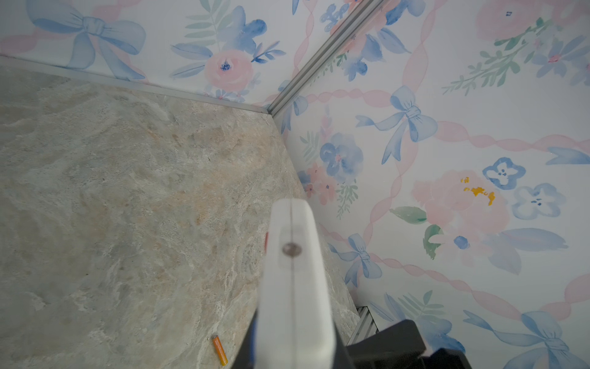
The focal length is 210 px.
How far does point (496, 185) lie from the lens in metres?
0.45

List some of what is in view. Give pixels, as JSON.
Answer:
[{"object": "remote", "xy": [295, 271]}]

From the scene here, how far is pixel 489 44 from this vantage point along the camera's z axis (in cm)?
43.2

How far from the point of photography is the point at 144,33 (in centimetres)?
38.6

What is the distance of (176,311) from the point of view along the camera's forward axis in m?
0.33

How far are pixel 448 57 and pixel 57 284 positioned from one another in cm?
79.5

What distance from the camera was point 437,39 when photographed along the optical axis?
48.3cm

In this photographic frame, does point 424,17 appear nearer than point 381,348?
No

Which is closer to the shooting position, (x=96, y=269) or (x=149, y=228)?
(x=96, y=269)

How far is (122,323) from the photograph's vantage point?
0.28m

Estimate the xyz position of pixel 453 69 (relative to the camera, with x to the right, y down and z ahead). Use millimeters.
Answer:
(374, -256, 472)

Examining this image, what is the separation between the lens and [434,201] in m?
0.53

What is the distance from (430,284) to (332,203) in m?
0.34

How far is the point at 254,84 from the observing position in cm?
63.8

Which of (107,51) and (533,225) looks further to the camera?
(533,225)

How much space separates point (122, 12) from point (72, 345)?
46.4 cm

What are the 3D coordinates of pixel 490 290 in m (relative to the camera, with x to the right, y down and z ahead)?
(0.471, 0.221, 0.482)

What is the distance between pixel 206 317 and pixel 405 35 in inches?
28.85
